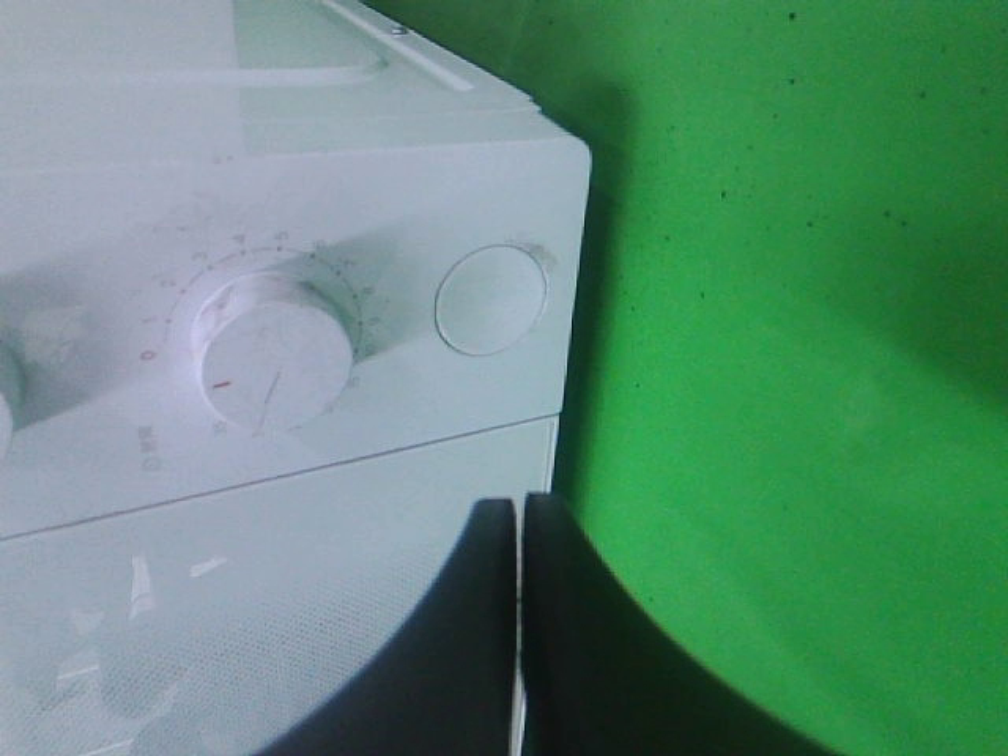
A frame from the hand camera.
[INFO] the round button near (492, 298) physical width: 3.4 cm.
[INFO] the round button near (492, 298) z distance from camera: 22.4 cm.
